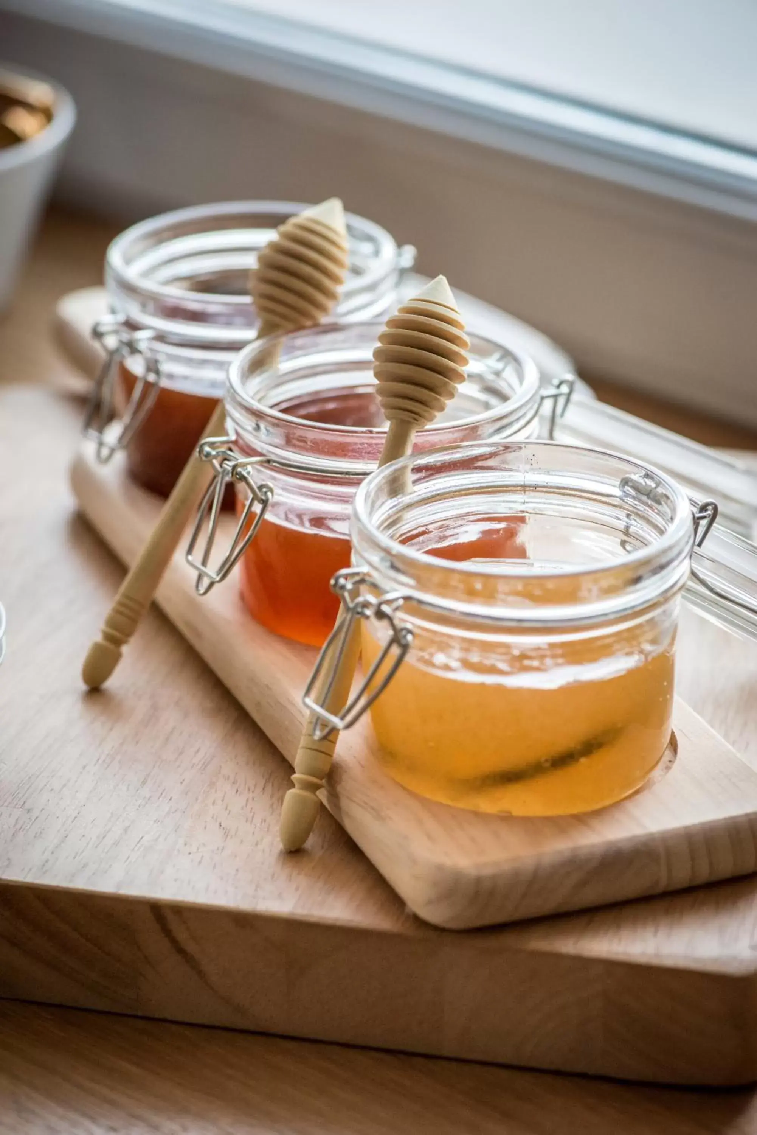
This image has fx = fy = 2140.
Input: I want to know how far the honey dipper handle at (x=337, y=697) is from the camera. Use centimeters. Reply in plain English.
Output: The honey dipper handle at (x=337, y=697) lies at roughly 54.1 centimeters from the camera.
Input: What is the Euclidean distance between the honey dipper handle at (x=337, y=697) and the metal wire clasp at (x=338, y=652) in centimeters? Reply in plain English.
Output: The 3D distance between the honey dipper handle at (x=337, y=697) and the metal wire clasp at (x=338, y=652) comes to 1.2 centimeters.
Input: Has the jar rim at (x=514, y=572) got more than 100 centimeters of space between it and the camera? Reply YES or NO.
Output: NO
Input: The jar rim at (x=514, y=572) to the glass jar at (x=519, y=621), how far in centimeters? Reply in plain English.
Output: A straight line from the jar rim at (x=514, y=572) to the glass jar at (x=519, y=621) would be 1.2 centimeters long.
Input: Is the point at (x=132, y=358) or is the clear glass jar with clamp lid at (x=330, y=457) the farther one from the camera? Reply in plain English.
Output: Given the point at (x=132, y=358) and the clear glass jar with clamp lid at (x=330, y=457), the farther one from the lens is the point at (x=132, y=358).
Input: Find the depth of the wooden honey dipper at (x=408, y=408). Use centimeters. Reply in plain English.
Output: In this image, the depth of the wooden honey dipper at (x=408, y=408) is roughly 55.0 centimeters.
